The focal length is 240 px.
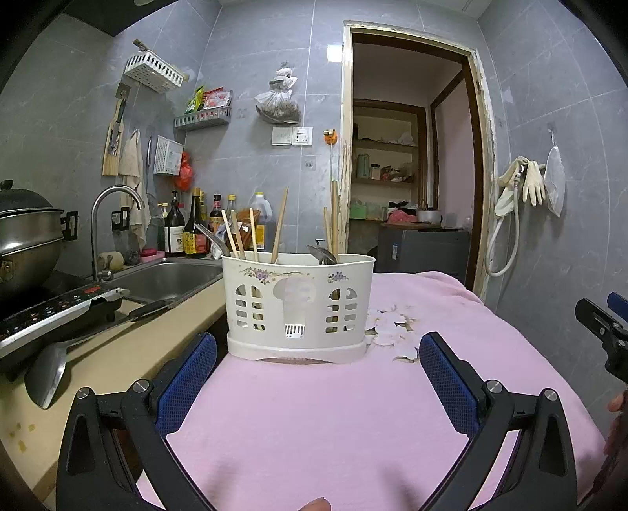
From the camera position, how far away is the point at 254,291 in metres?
0.269

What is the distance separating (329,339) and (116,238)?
81.5 centimetres

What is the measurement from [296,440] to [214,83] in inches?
53.28

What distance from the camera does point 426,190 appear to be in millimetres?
2016

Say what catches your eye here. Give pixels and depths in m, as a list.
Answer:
- utensil holder (298, 307): 0.267 m

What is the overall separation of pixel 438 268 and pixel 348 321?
1.278 meters

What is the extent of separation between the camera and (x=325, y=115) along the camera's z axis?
2.901 ft

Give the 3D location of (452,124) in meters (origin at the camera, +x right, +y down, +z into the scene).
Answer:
(1.083, -1.110, 1.431)

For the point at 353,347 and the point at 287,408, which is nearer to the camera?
the point at 287,408

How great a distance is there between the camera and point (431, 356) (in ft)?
0.312

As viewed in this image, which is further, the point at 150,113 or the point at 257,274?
the point at 150,113

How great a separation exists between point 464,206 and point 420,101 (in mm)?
1290

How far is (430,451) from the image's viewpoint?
13.8cm

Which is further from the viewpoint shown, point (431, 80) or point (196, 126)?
point (431, 80)

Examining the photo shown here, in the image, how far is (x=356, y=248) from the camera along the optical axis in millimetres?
2299

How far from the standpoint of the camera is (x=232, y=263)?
26.7 cm

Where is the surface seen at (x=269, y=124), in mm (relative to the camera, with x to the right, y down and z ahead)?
(-197, -608, 905)

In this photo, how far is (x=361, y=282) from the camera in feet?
0.910
